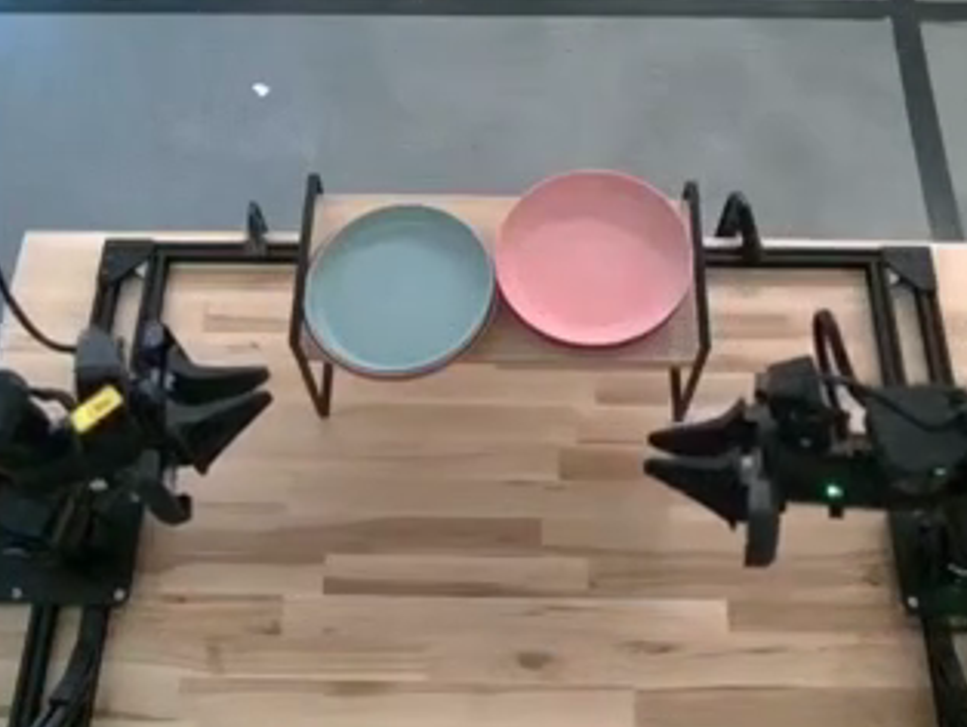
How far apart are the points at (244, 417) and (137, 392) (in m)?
0.084
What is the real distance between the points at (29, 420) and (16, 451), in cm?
2.4
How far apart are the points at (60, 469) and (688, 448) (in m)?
0.479
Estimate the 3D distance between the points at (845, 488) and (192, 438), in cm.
48.2
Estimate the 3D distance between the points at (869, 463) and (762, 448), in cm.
8.0
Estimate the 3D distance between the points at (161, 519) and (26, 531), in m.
0.269
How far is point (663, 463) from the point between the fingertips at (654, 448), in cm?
2.4
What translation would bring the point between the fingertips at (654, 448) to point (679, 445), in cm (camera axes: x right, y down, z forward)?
2.1, -0.2, 1.1
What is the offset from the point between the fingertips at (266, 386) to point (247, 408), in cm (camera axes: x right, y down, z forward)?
-1.1, 1.7, -1.5
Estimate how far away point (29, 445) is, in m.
0.706
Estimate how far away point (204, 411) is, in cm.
73.8
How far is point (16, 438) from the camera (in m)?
0.695
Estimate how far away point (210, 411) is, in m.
0.738
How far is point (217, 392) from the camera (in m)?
0.775
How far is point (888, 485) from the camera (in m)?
0.688
